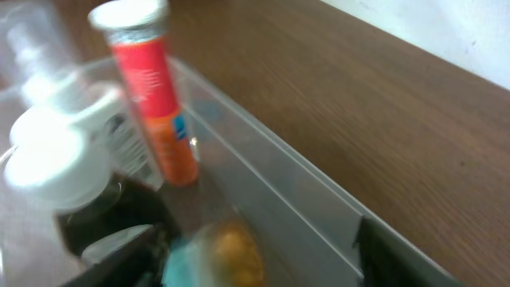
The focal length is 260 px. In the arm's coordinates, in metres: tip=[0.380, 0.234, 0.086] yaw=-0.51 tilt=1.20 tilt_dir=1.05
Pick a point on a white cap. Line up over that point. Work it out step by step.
White cap: at (121, 14)
Where the gripper would land: below the picture
Error right in the picture ≈ -0.072 m
Error up in the picture ≈ 0.104 m
Picture right, in the arm's axes = (cos(yaw), sin(yaw)) = (cos(-0.51), sin(-0.51)) = (0.873, -0.488)
Picture up, in the arm's axes = (-sin(yaw), cos(yaw)) = (0.488, 0.873)
Move = error right * picture right + error up * picture up = -0.072 * (0.873, -0.488) + 0.104 * (0.488, 0.873) = (-0.012, 0.126) m
Goal = tip + move = (0.380, 0.234) + (-0.012, 0.126) = (0.368, 0.360) m
Length of the move = sqrt((-0.012)^2 + 0.126^2) = 0.127 m
Lined up before the move (within 0.02 m)? 0.127 >= 0.02, so no
